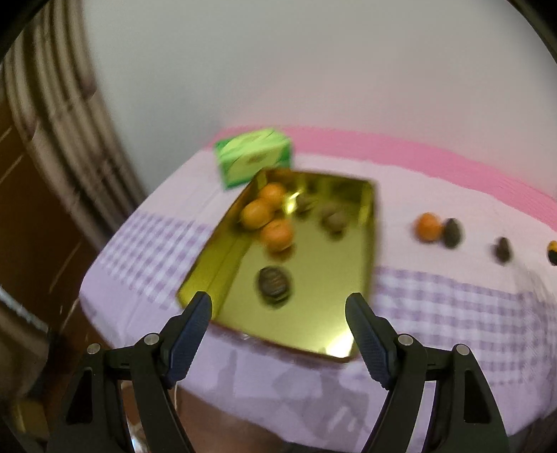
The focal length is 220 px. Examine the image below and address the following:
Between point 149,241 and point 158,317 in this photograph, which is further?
point 149,241

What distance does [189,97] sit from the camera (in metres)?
0.57

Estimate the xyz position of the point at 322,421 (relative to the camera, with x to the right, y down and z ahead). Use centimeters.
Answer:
(4.0, 17.1, 13.3)

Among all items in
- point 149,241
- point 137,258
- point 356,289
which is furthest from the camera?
point 149,241

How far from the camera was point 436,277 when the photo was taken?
0.700ft

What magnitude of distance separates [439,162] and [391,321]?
0.42m

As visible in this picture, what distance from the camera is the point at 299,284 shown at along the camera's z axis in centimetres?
23.9

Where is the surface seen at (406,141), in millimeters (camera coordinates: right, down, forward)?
(327, -222, 461)

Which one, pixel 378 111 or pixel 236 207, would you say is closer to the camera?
pixel 236 207

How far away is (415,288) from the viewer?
0.688 feet

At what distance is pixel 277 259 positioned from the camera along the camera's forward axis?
266 mm

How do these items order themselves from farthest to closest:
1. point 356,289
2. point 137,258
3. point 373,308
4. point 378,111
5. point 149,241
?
1. point 378,111
2. point 149,241
3. point 137,258
4. point 356,289
5. point 373,308

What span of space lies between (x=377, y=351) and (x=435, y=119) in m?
0.56

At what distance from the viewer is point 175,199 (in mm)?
385

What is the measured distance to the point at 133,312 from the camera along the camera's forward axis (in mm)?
225

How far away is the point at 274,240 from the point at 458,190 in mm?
383

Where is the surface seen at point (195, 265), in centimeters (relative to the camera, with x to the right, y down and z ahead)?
(-8.7, 4.0, 21.5)

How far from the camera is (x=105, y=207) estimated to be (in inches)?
32.54

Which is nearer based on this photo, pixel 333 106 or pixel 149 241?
pixel 149 241

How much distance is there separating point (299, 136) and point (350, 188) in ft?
0.91

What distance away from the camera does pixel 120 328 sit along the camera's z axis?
20.9 centimetres

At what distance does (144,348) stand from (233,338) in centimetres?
15.7

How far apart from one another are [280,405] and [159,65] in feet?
2.87
